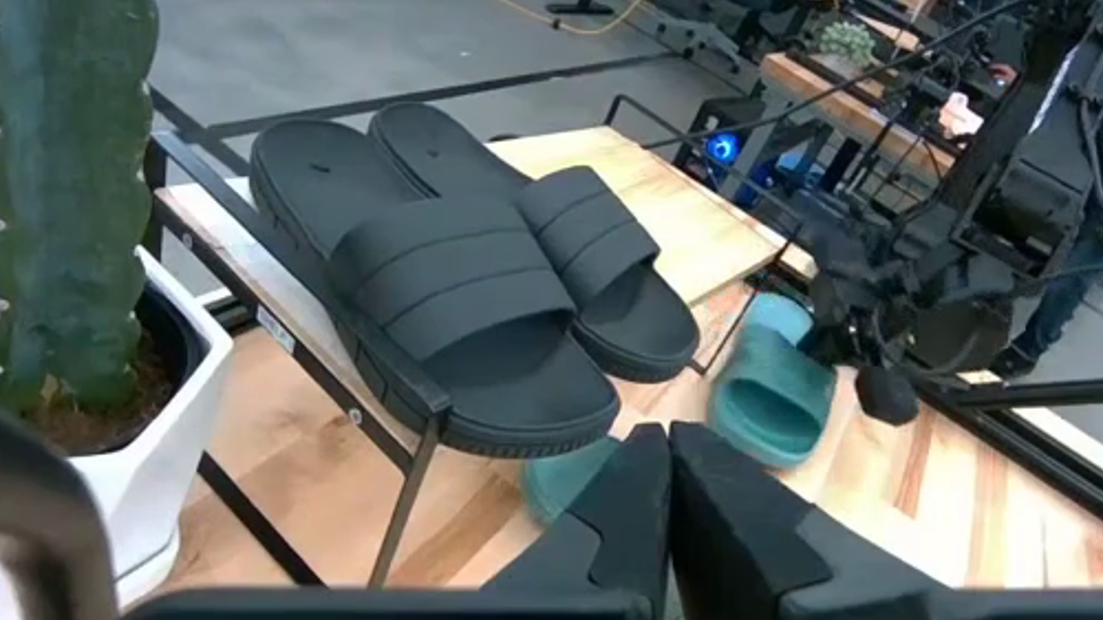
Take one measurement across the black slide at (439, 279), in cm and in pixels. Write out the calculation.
True span ~ 9.6 cm
Edges: (345, 339), (526, 226)
Span in pixels = sqrt((526 - 345)**2 + (339 - 226)**2) = 213 px
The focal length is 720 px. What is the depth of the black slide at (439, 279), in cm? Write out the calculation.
Distance = focal length * true span / span in pixels = 720 * 9.6 / 213 = 32.5 cm
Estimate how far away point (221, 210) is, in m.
0.34
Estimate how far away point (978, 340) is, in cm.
52.7
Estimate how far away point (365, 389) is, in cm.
30.6
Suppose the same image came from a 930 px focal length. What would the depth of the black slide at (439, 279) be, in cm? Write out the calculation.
Distance = focal length * true span / span in pixels = 930 * 9.6 / 213 = 41.9 cm
